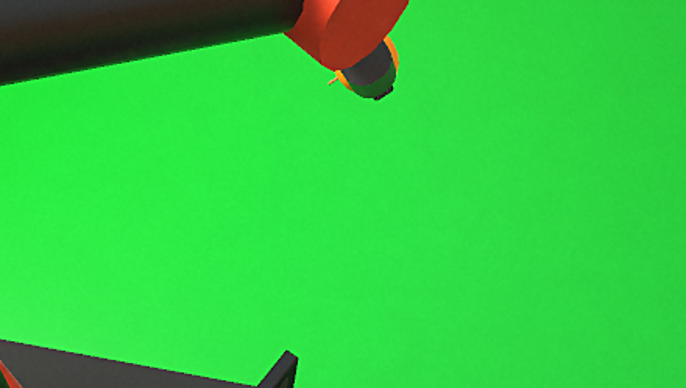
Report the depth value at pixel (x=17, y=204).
Around 204cm.

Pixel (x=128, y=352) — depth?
It's roughly 187cm from the lens.

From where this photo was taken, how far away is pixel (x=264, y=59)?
The camera is 237cm from pixel (x=264, y=59).

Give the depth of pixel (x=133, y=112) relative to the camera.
Approximately 223cm.

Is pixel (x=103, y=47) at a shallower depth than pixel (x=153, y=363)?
yes

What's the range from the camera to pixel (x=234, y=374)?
It's about 187cm away.

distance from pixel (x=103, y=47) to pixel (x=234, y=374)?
~150cm

